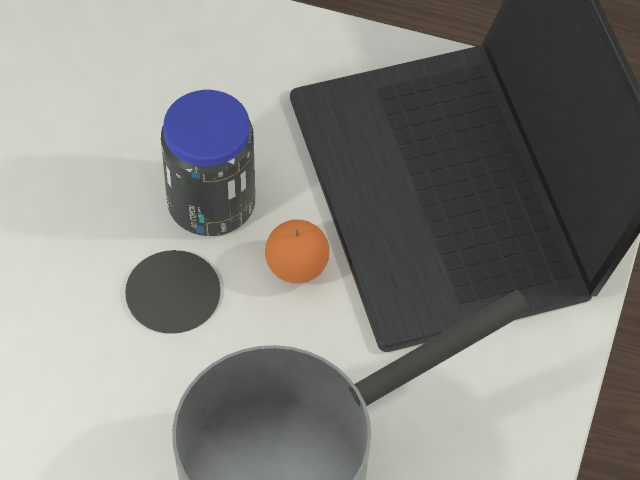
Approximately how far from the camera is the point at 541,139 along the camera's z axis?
1.90 m

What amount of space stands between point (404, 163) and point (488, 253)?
0.428 feet

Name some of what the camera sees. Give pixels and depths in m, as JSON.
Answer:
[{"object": "jar", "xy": [208, 162], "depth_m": 1.777}]

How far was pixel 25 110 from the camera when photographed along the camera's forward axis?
6.432 feet

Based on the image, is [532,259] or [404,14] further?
[404,14]

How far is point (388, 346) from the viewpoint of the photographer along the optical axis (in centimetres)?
180.6

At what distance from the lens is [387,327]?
5.956 ft

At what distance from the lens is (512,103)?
1948 mm

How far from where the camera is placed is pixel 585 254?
6.030 ft

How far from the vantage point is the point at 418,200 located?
74.51 inches

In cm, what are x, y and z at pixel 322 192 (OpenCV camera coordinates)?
(0.2, -4.7, 191.1)

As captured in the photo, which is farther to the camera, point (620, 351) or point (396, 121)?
point (620, 351)

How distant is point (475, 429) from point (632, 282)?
3.368 feet

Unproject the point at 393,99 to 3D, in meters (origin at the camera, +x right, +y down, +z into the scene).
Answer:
(0.074, -0.141, 1.958)

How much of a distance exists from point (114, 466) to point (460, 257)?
385 mm

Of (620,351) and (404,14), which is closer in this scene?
(620,351)

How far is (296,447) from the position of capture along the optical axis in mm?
1756

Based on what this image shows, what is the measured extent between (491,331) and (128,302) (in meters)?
0.36
